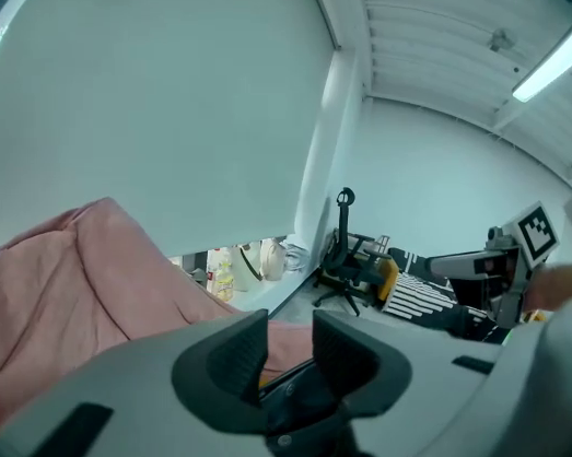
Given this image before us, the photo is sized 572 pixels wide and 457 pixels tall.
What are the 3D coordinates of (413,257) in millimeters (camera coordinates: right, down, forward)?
(1768, 398, 1930)

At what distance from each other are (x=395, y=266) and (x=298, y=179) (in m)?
1.43

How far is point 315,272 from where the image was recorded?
7.180 ft

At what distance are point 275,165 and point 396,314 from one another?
195.3 centimetres

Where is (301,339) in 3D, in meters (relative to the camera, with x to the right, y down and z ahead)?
(0.042, 0.310, 0.408)

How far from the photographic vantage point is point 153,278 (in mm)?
281

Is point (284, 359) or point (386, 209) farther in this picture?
point (386, 209)

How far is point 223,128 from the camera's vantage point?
1.989 feet

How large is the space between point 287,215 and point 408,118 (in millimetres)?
2396

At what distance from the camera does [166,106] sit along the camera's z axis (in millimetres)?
386

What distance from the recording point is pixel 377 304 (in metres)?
1.77

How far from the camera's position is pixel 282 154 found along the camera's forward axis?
3.460ft

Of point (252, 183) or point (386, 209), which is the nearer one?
point (252, 183)

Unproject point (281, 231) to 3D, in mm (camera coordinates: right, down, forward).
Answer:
(-36, 22, 1349)

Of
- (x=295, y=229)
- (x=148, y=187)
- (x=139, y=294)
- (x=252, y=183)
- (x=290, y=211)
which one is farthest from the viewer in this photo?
(x=295, y=229)

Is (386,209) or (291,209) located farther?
(386,209)

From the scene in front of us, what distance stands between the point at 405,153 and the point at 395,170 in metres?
0.29

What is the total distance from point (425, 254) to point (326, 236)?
1.50m

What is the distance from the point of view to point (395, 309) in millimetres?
1517

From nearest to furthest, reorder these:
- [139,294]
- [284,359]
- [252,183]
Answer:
1. [139,294]
2. [284,359]
3. [252,183]

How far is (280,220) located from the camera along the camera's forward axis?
4.241 ft

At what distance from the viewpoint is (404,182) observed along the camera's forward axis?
1999mm

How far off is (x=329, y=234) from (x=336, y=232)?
0.13 metres
